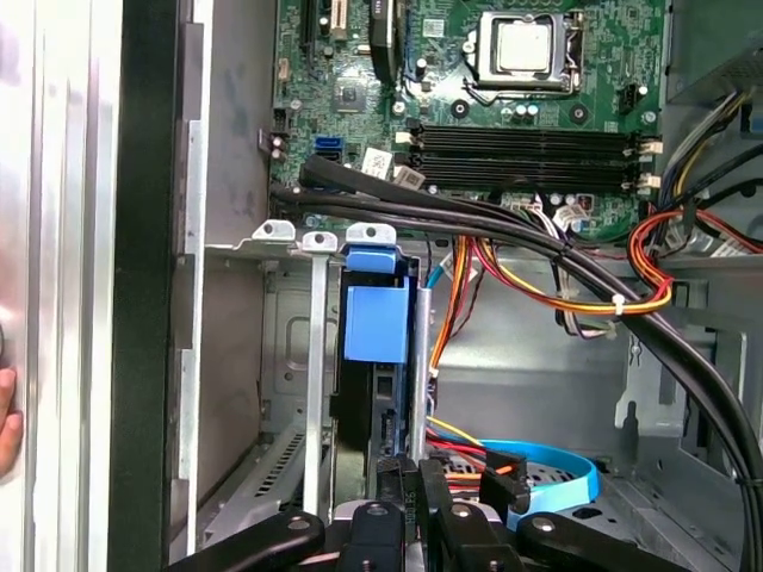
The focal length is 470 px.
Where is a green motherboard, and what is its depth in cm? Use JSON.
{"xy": [329, 94], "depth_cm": 30.3}
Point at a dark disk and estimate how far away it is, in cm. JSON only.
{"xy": [459, 110], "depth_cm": 30.0}
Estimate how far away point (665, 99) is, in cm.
30.5
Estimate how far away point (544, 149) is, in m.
0.294
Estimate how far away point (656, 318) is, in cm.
21.7
